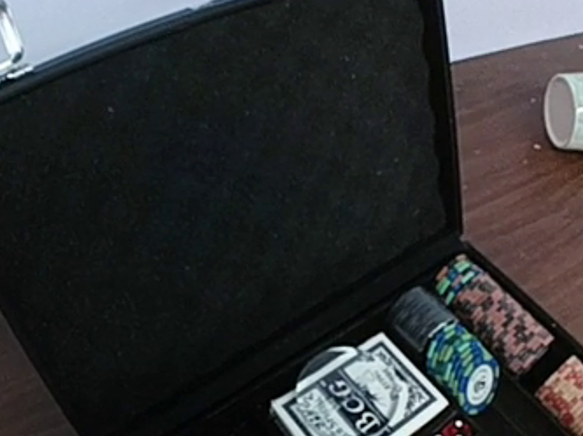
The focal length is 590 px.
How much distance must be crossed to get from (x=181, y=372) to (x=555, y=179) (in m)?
0.392

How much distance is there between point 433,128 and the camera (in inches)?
15.28

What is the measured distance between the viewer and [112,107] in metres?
0.261

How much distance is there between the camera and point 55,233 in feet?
0.860

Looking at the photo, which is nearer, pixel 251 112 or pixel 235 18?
pixel 235 18

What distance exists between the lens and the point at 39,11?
16.10 inches

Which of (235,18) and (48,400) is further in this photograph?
(48,400)

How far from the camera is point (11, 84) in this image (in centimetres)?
22.8

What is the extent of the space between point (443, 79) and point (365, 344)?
17.9 cm

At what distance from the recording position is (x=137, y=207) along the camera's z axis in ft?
0.933

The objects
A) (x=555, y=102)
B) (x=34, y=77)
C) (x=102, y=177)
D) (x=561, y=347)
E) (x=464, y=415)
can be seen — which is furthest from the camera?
(x=555, y=102)

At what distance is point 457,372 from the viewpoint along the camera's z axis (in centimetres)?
34.1

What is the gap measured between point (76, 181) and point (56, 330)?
0.248 ft

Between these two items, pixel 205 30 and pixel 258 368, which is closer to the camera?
pixel 205 30

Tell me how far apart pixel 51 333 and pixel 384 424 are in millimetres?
192

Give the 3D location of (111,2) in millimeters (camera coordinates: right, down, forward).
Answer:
(-142, -174, 437)

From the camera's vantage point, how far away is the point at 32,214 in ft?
0.826

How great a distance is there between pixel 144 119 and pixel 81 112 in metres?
0.031

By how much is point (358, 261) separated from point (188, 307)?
122mm

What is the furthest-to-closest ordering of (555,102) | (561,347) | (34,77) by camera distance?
(555,102)
(561,347)
(34,77)

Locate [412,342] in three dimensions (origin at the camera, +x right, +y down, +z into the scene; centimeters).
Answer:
(7.7, 7.8, 36.4)

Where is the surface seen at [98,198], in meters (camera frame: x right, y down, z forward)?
(-0.091, -0.011, 0.270)

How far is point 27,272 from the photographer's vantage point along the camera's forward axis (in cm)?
25.7
